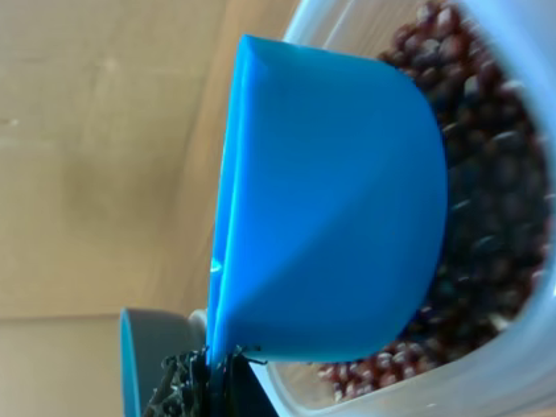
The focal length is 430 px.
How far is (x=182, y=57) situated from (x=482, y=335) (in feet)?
1.449

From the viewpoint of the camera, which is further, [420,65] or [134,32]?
[134,32]

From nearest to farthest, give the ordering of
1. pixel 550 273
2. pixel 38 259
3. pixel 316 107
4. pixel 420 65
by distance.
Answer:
pixel 550 273 < pixel 316 107 < pixel 420 65 < pixel 38 259

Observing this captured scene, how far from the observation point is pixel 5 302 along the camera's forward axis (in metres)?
0.910

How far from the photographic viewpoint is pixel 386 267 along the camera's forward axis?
0.096m

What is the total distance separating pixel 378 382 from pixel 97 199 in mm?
617

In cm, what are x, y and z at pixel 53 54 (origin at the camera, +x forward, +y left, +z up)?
(42.8, 23.7, 16.3)

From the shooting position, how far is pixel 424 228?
9.9 centimetres

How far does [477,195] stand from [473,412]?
0.052 m

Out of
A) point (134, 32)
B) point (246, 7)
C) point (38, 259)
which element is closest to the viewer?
point (246, 7)

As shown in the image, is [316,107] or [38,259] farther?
[38,259]

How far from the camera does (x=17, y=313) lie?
0.973 meters

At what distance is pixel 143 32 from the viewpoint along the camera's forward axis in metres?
0.433

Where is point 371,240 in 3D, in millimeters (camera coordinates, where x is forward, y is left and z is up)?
(93, -19, -7)

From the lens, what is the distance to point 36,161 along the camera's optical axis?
55.2 centimetres

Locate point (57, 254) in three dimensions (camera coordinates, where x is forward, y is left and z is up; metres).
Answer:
(0.774, 0.423, -0.088)

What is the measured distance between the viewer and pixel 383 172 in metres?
0.093

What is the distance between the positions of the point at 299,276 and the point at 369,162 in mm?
28

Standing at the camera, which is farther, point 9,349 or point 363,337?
point 9,349

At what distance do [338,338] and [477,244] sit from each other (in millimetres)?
44

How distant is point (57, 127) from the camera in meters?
0.512

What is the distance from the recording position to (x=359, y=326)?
97mm
